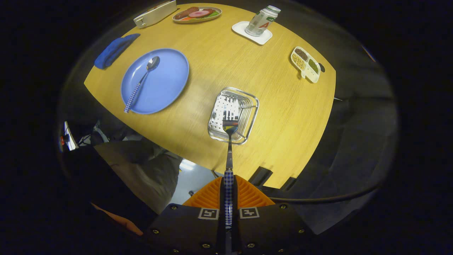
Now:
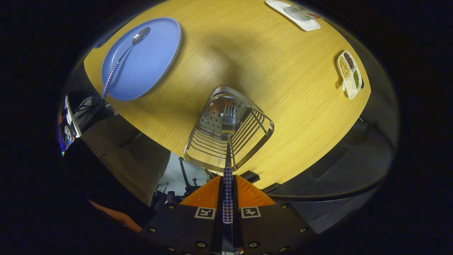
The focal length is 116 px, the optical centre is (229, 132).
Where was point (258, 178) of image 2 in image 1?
[270, 174]
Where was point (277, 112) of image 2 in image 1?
[262, 108]
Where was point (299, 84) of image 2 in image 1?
[269, 85]
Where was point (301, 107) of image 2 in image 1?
[278, 100]
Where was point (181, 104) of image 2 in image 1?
[193, 114]
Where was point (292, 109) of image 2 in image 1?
[272, 103]
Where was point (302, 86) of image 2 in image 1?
[272, 85]
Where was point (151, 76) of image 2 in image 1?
[168, 94]
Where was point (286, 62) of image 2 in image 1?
[255, 72]
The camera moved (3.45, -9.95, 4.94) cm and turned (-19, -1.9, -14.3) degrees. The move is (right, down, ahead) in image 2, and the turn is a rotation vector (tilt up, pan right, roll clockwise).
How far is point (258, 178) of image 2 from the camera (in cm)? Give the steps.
In image 1: (270, 174)
Lens distortion: too large to triangulate
Depth ~ 31.7 cm
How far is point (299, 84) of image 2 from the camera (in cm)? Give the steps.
In image 1: (269, 85)
Lens distortion: too large to triangulate
Depth ~ 17.6 cm
